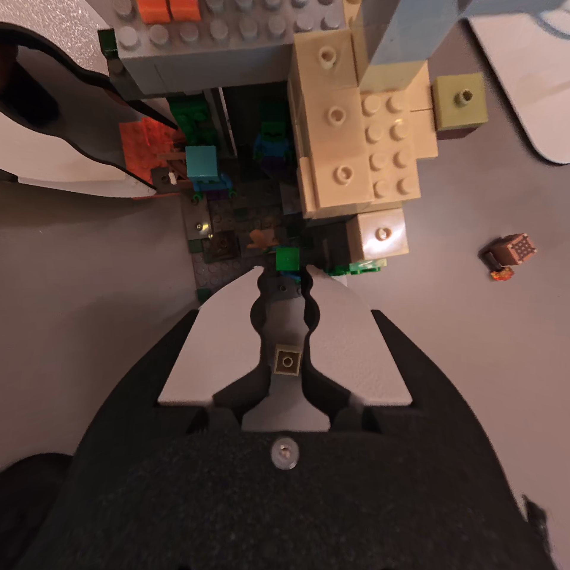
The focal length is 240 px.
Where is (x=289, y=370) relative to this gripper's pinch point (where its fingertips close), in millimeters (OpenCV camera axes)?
(3, 65, 14)

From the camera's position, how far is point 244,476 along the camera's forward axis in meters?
0.046

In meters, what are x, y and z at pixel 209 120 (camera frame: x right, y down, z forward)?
(-0.036, -0.077, 0.112)

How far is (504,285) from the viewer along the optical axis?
0.178 m

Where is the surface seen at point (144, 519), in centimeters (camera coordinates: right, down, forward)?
(-2.4, 4.0, 4.1)

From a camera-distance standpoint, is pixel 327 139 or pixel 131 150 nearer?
pixel 327 139

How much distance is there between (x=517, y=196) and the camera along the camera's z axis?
0.177 meters

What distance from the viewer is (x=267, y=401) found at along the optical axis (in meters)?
0.168

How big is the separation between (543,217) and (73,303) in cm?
33.9

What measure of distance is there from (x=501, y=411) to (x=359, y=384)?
7.64 inches

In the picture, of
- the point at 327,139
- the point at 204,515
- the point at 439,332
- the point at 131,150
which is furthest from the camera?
the point at 439,332

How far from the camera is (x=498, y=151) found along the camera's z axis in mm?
175

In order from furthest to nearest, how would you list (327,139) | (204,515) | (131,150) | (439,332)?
(439,332), (131,150), (327,139), (204,515)

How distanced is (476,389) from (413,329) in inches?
2.64

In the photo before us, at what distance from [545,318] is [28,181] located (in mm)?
330

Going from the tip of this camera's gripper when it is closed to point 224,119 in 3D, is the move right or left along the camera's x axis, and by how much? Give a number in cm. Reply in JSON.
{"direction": "left", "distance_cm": 2.9}

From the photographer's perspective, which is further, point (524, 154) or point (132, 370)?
point (524, 154)

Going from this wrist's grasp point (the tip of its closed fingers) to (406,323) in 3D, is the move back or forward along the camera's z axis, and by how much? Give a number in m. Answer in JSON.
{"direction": "forward", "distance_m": 0.030}

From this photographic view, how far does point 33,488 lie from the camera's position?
14.3 centimetres

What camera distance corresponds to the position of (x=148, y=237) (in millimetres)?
160

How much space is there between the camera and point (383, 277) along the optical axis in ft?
0.564

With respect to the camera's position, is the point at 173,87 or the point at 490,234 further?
the point at 490,234

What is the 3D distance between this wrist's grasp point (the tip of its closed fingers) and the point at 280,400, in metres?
0.093

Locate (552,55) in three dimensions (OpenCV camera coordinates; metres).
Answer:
(0.192, -0.165, 0.171)

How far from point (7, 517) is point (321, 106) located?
0.264 metres

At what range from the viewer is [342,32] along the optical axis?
6.6cm

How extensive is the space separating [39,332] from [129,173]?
123 millimetres
